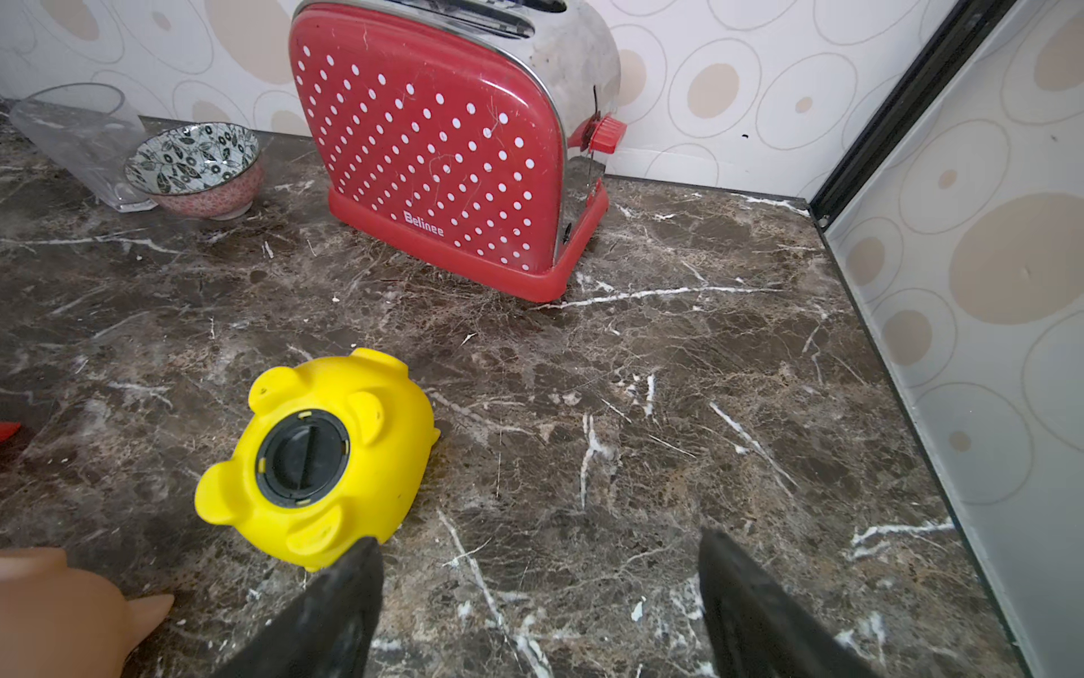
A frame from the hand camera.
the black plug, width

0.045 m

